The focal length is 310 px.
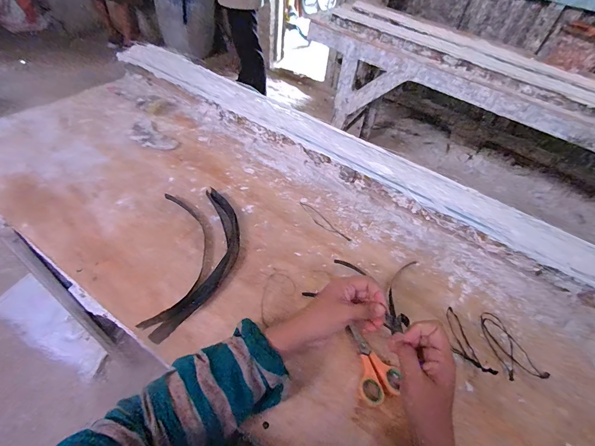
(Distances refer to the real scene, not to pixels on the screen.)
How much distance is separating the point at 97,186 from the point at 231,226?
0.945ft

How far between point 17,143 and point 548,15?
242.0cm

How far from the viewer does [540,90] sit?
1.12 m

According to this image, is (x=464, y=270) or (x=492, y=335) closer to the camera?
(x=492, y=335)

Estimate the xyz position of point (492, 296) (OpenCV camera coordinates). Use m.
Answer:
(0.335, 0.127, 0.532)

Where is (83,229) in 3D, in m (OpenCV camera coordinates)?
(-0.373, 0.011, 0.538)

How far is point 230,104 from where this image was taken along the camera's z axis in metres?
0.74

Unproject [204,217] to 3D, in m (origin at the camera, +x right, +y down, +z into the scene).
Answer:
(-0.171, -0.010, 0.571)

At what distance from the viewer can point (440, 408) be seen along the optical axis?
1.004 ft

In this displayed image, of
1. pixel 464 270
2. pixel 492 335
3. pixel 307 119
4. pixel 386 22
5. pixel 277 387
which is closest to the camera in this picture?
pixel 277 387

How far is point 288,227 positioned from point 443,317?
0.991 feet

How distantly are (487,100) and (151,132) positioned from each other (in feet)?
3.93

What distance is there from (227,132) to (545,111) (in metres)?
1.14

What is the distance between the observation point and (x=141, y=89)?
842 mm

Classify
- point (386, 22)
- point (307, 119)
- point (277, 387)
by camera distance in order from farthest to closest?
point (386, 22) → point (307, 119) → point (277, 387)

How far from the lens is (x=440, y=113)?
222.8 cm

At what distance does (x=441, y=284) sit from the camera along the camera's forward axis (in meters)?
0.54

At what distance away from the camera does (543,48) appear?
1.77m

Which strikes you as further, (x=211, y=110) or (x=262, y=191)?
(x=211, y=110)

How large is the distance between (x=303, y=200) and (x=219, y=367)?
1.178 ft

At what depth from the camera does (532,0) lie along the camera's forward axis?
5.603ft

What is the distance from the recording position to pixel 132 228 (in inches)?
21.75
